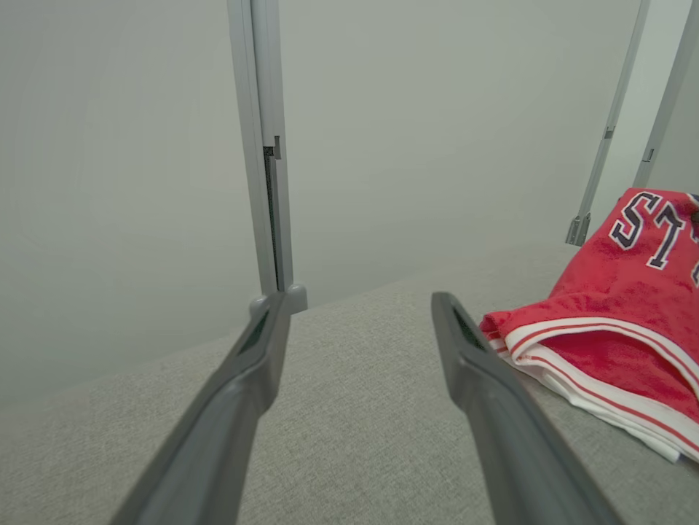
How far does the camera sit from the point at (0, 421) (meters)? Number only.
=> 0.251
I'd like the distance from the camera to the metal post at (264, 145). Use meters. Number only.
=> 0.554
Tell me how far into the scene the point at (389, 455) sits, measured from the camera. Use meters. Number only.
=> 0.205
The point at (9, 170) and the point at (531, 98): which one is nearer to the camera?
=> point at (9, 170)
